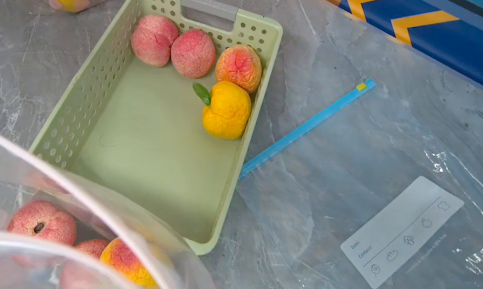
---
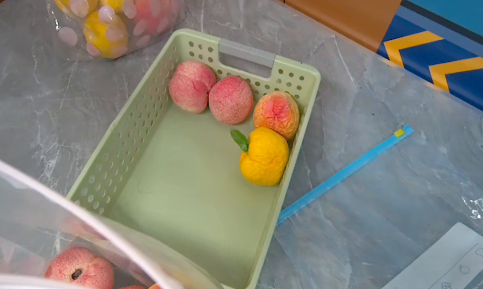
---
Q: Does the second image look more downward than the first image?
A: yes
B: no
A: B
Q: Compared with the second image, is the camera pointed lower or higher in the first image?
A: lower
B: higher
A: A
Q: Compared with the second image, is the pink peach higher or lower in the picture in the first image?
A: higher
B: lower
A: A
